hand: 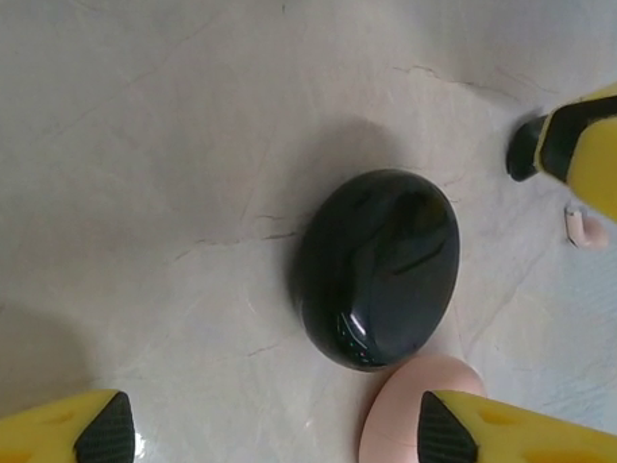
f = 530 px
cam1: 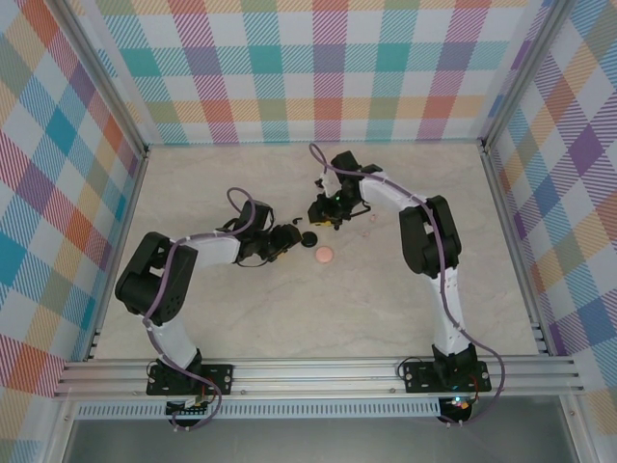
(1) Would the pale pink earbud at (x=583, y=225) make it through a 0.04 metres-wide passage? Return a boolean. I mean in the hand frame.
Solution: true
